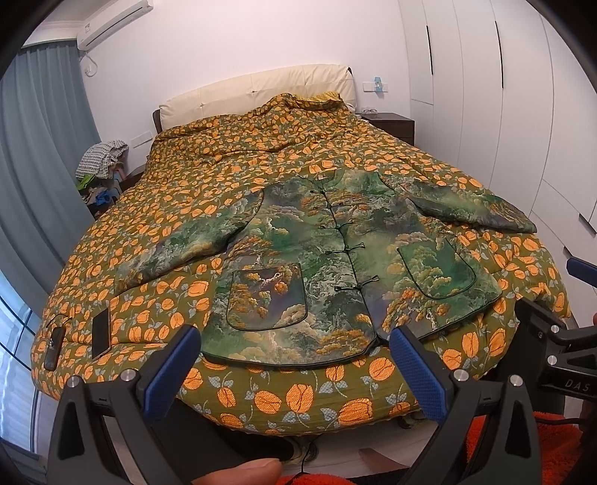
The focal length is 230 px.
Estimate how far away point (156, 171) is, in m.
1.316
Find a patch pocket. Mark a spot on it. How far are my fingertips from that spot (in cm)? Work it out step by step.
Where the fingertips would meet: pixel (293, 316), depth ≈ 13.1 cm
Patch pocket: pixel (266, 299), depth ≈ 41.4 cm
Ahead = object depth - fingertip depth = 41.4 - 13.1 = 28.3 cm
Right of the fingertips ≈ -5.1 cm
Down from the fingertips ≈ 4.2 cm
Distance = √(ahead² + right² + down²) = √(28.3² + (-5.1)² + 4.2²) = 29.1 cm
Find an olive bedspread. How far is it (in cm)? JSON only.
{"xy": [202, 165], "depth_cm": 121.5}
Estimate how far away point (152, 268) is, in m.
0.528
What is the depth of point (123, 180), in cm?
164.2
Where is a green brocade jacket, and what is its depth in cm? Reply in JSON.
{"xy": [330, 261], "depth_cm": 45.7}
